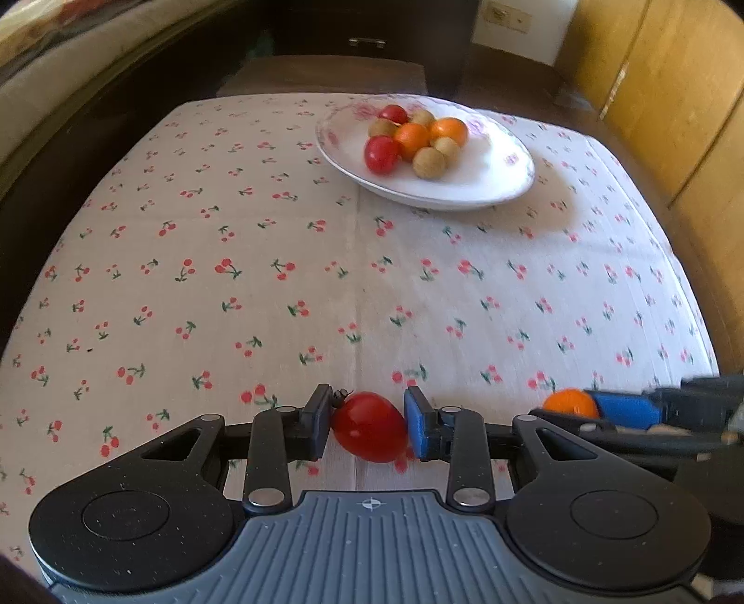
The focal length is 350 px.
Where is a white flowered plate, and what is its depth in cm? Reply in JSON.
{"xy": [494, 170], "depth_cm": 28.2}
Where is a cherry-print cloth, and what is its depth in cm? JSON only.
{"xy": [226, 273], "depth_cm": 21.1}
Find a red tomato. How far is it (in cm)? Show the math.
Pixel: (368, 426)
Endpoints: (349, 451), (394, 406)
Apparent size = √((394 − 349)² + (451 − 406)²) = 64 px
Real size ≈ 2.6 cm
Distance = focal length × real size ÷ apparent size = 350 × 2.6 ÷ 64 = 14.2 cm
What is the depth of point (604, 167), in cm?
33.5
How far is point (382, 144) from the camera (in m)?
0.26
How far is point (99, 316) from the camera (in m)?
0.18
